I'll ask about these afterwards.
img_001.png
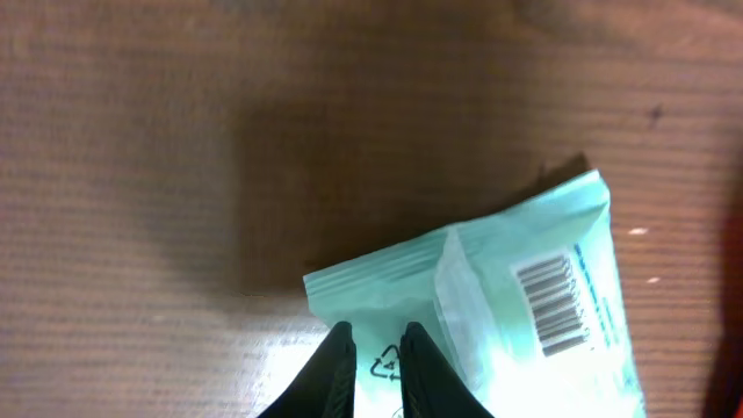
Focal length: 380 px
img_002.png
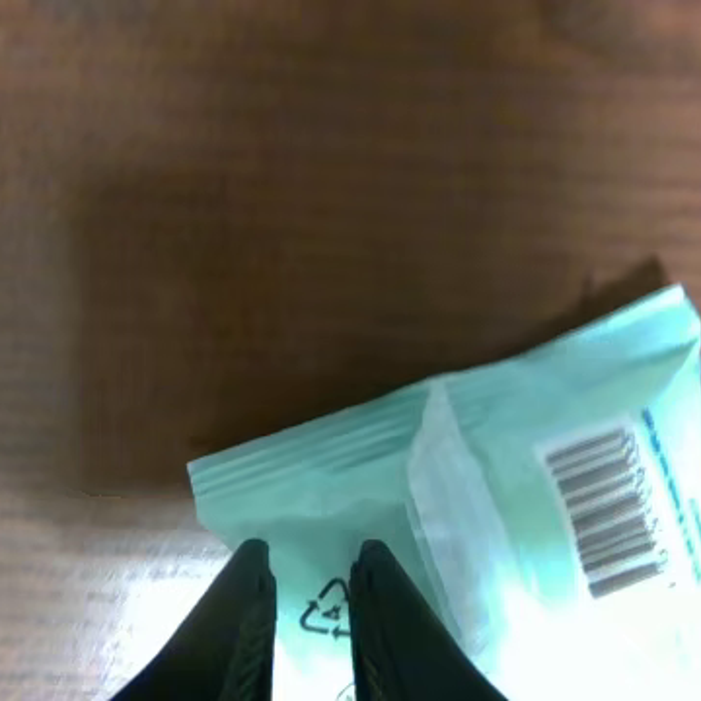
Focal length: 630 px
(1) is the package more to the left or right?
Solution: Right.
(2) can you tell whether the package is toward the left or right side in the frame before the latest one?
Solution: Right.
